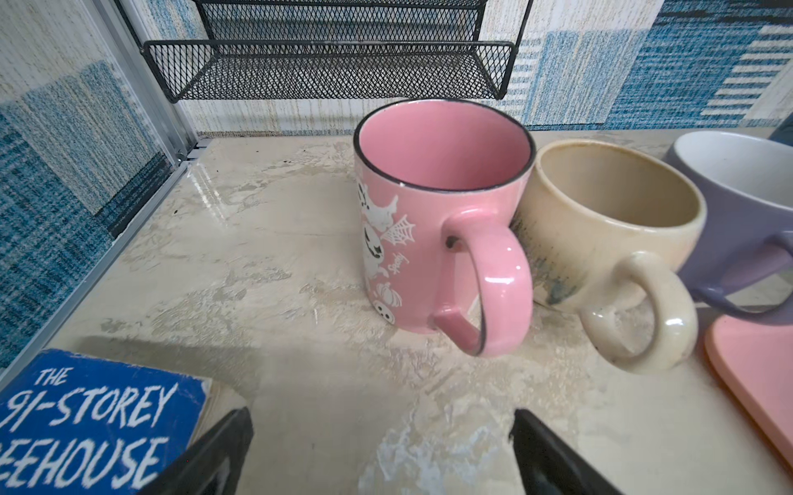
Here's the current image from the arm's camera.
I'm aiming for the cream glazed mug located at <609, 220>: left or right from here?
right

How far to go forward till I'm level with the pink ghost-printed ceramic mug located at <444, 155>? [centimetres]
11.8 cm

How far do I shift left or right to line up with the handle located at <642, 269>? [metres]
0.126 m right

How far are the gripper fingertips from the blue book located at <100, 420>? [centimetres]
14.4 cm

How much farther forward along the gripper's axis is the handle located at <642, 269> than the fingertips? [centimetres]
4.8 cm

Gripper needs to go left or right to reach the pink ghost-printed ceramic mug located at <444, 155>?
right

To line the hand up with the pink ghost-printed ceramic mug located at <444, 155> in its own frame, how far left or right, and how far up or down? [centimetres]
4.3 cm right; 5.3 cm up

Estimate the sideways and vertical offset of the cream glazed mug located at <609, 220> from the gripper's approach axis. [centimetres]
11.5 cm right; 3.4 cm up

